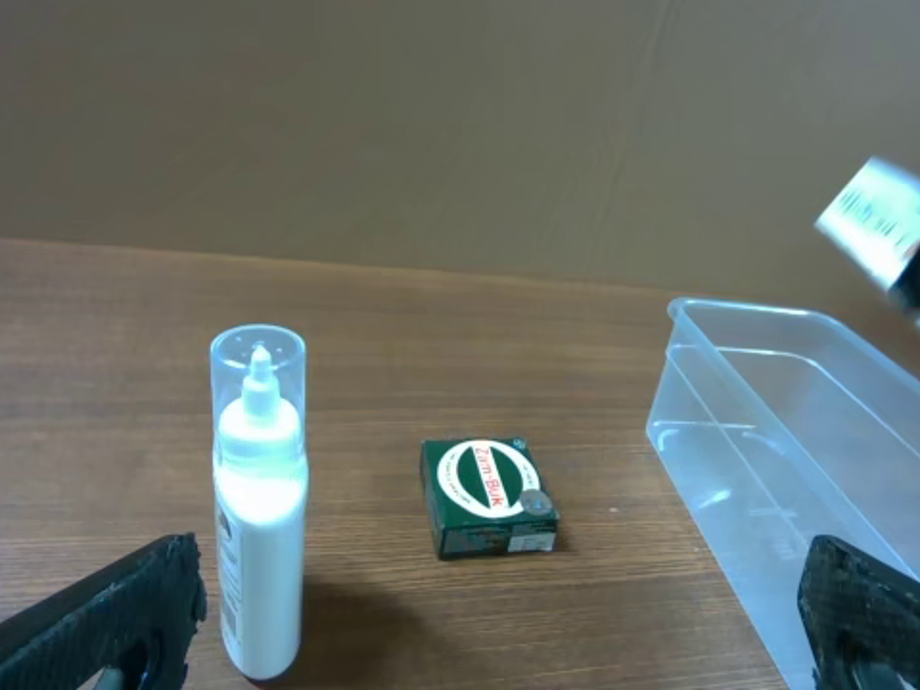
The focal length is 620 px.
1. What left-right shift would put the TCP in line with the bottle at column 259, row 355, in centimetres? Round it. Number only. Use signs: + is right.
-8
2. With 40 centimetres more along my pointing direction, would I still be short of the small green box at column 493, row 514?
No
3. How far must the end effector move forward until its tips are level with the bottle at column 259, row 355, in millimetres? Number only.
110
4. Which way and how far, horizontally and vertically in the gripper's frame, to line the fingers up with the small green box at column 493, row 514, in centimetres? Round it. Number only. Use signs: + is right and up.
-1, -14
